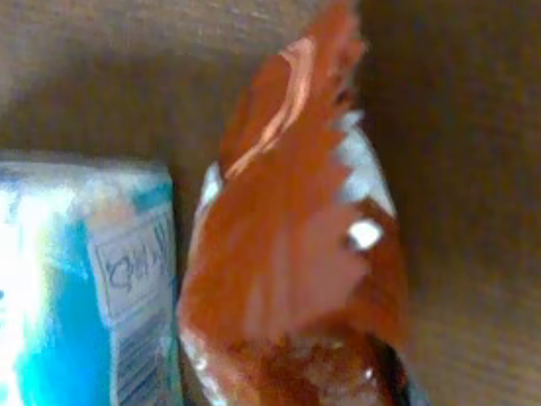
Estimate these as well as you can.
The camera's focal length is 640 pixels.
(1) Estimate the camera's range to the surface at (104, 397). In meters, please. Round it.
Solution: 0.09 m
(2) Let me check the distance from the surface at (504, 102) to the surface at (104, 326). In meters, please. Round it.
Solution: 0.06 m
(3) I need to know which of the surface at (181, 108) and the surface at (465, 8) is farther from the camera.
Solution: The surface at (181, 108)
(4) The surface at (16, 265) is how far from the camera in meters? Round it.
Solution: 0.08 m
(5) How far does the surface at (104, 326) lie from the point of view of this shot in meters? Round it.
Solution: 0.09 m
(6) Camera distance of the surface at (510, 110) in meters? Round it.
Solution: 0.08 m
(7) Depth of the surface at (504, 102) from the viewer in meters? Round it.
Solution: 0.08 m
